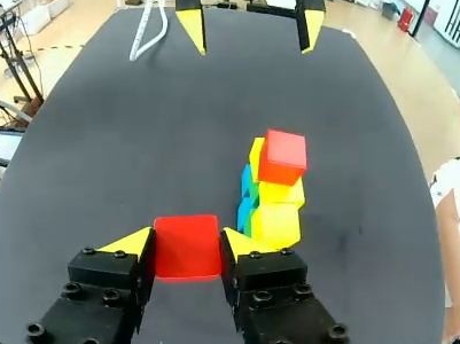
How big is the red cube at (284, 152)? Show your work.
Real size ≈ 3.8 cm
Edges: (279, 183), (288, 133)
Apparent size = sqrt((288 - 279)^2 + (183 - 133)^2) = 51 px
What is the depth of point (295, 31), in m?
0.512
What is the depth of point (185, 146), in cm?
31.2
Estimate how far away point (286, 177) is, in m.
0.170
